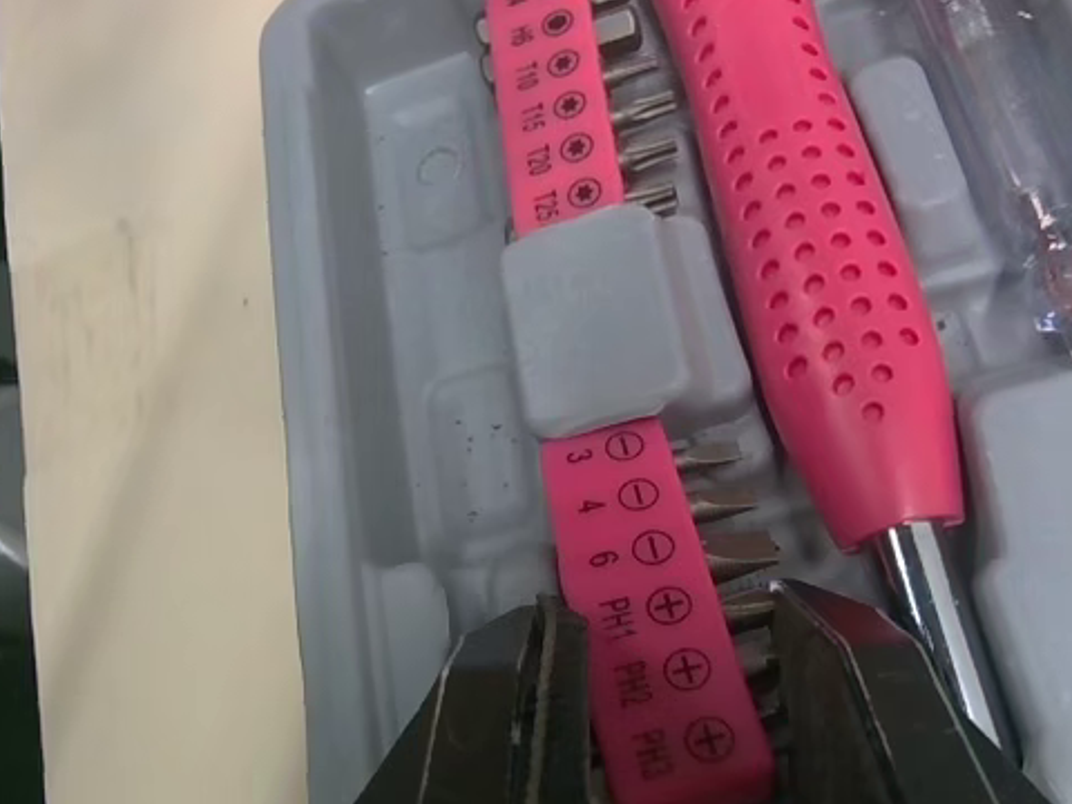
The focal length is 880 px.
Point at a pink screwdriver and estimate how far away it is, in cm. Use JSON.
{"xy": [836, 311], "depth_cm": 10.5}
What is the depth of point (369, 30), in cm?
14.7
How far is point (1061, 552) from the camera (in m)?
0.098
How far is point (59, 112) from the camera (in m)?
0.180
